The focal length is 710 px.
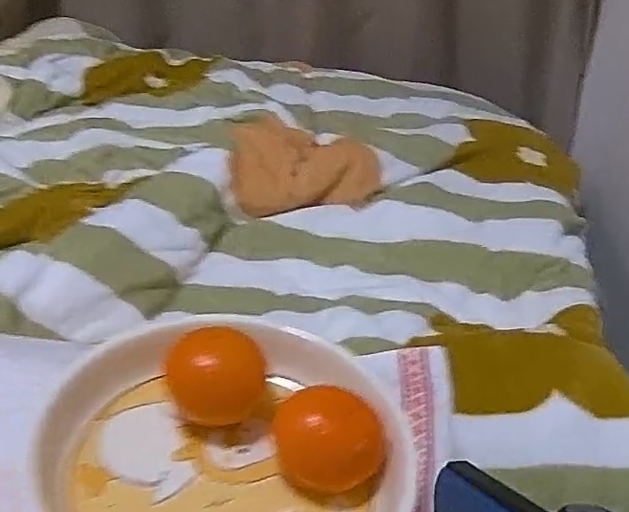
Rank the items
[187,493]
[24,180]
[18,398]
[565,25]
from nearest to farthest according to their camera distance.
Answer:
[187,493], [18,398], [24,180], [565,25]

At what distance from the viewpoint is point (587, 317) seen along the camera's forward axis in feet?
2.38

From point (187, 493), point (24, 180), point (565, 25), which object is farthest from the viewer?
point (565, 25)

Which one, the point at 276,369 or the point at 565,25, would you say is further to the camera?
the point at 565,25

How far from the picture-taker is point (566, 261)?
2.839ft

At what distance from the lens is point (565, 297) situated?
79.1 cm

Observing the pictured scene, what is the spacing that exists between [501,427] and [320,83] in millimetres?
879

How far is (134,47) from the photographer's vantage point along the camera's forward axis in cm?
147.7

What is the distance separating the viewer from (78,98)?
1.17 meters

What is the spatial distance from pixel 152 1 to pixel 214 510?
1324mm

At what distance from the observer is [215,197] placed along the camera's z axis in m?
0.89

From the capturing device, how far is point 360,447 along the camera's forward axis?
34.6cm

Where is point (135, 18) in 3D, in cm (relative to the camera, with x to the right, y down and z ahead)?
(-37.2, -51.7, 144.9)

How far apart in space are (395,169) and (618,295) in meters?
0.43

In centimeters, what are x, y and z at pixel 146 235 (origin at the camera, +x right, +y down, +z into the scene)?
(-19.0, -2.4, 79.7)

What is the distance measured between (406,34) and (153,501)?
127.5cm

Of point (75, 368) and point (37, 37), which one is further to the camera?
point (37, 37)

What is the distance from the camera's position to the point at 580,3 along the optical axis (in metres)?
1.23

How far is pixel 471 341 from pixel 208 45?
107.0cm

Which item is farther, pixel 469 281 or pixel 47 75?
pixel 47 75

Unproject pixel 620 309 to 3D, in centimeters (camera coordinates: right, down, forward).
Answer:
(50.4, 7.9, 109.2)

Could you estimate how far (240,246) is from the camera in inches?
34.55

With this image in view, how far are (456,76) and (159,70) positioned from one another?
0.64 meters
